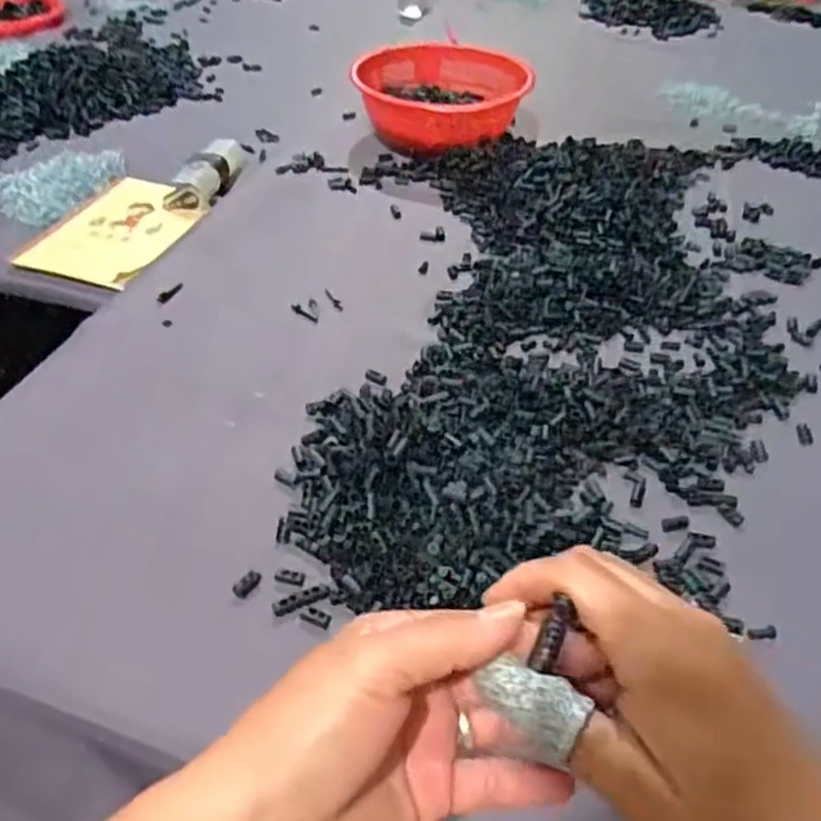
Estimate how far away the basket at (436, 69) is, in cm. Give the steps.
Endpoints: (350, 79), (535, 79)
Real size ≈ 24.9 cm
Size in pixels = 535 - 350 = 185 px
Focal length ≈ 740 px
Distance from the camera = focal length * real size / size in pixels = 740 * 24.9 / 185 = 99.6 cm
